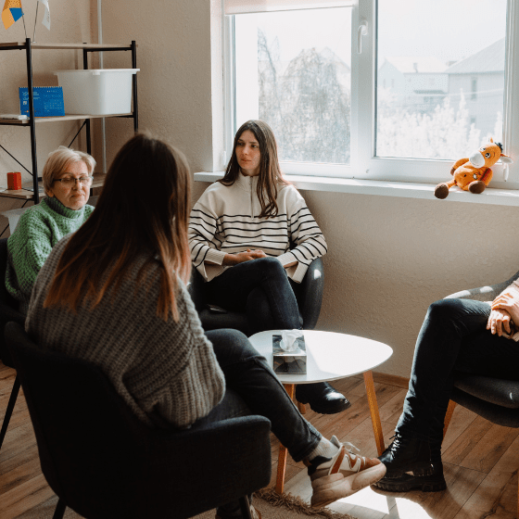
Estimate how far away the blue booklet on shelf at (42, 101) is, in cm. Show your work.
Opposite edges: (20, 102), (63, 101)
Physical size ≈ 20.6 cm
Apparent size = √((63 - 20)² + (102 - 101)²) = 43 px
Focal length ≈ 750 px
Distance = focal length · physical size / apparent size = 750 · 20.6 / 43 = 359.3 cm
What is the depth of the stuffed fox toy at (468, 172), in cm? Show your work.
Opposite edges: (441, 199), (498, 142)
Physical size ≈ 33.1 cm
Apparent size = √((498 - 441)² + (199 - 142)²) = 81 px
Distance = focal length · physical size / apparent size = 750 · 33.1 / 81 = 306.5 cm
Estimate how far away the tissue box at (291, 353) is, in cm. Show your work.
Opposite edges: (289, 330), (289, 374)
Physical size ≈ 13.7 cm
Apparent size = 374 - 330 = 44 px
Distance = focal length · physical size / apparent size = 750 · 13.7 / 44 = 233.5 cm
